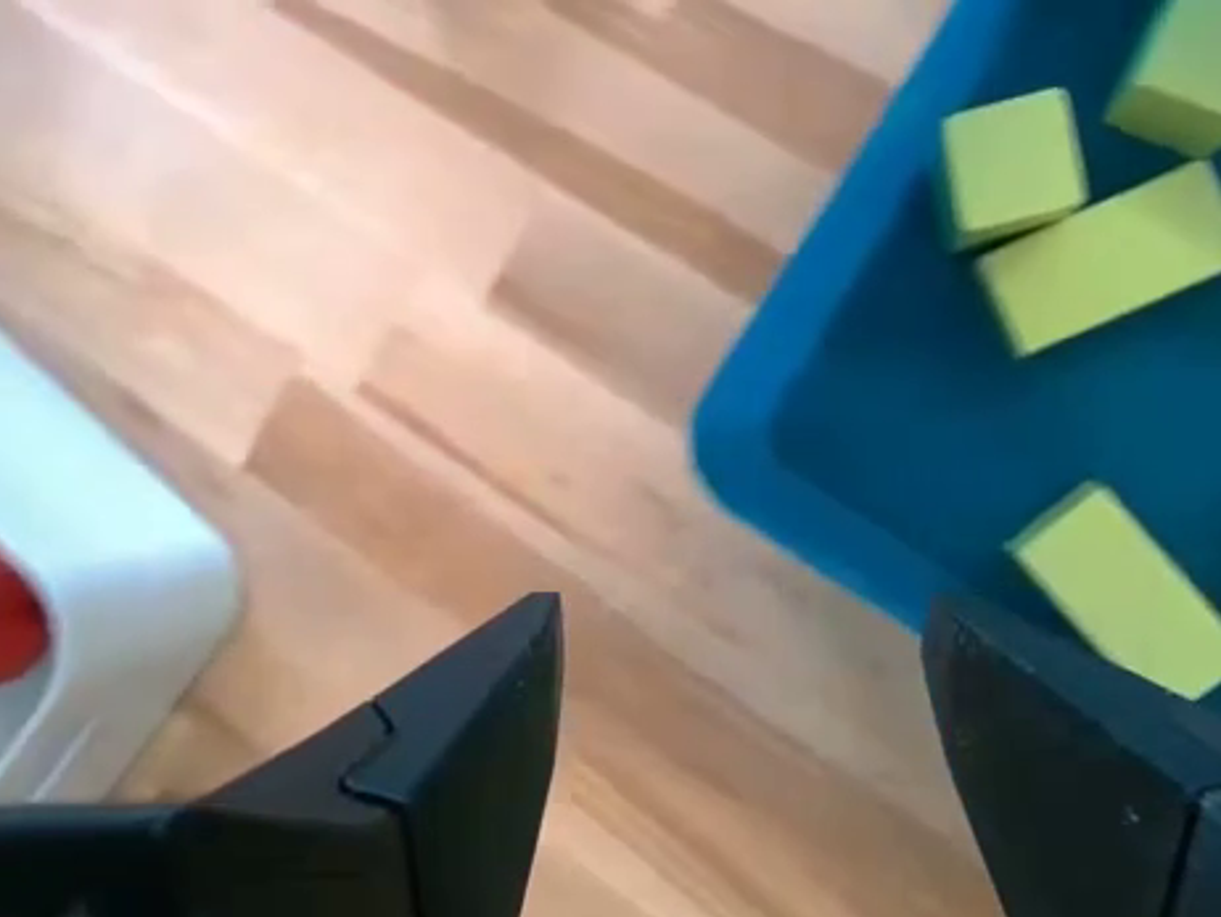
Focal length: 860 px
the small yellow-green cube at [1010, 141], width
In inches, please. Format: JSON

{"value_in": 1.3}

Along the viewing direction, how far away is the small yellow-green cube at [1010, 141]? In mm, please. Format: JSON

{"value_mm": 209}

